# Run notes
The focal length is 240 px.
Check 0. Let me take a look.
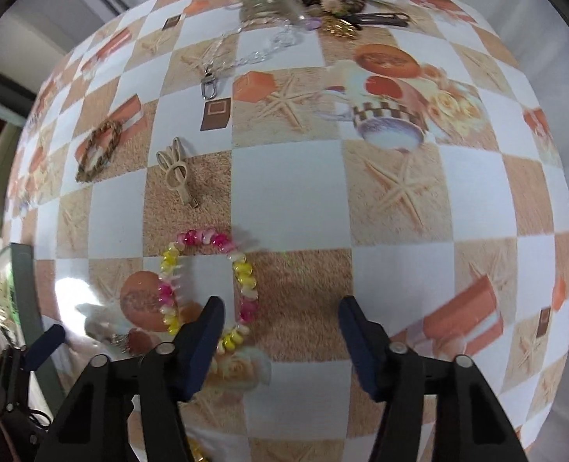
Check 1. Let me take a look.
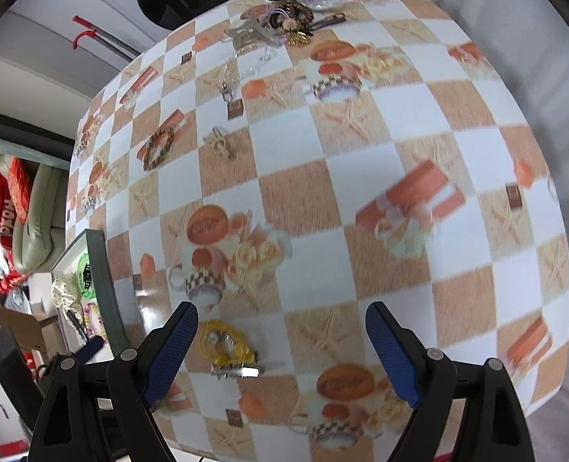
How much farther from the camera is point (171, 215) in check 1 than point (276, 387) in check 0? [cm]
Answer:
13.5
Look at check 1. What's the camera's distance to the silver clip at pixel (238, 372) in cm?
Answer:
21.3
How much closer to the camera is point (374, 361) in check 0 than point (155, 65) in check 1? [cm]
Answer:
24.4
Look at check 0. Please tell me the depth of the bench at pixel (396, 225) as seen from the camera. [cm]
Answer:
12.5
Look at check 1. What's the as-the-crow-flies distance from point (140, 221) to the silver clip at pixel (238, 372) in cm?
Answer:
22.1
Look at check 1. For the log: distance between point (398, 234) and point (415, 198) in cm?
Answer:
3.6
